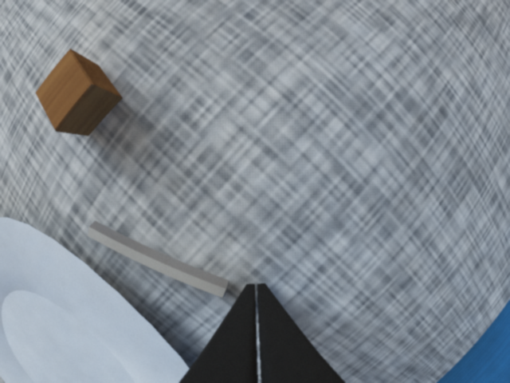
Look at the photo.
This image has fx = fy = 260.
The horizontal offset in the image from the tool tip to the driver bit at <158, 260> is 4 centimetres to the left.
The distance from the fingertips to the block at <77, 95> is 11 centimetres.
The sideways and vertical offset from the gripper's axis to the plate at <70, 320> is 10 centimetres to the left and 3 centimetres down.
Depth aside, aligning with the spot at pixel <485, 360> needs a move of 29 centimetres to the right and 17 centimetres down.
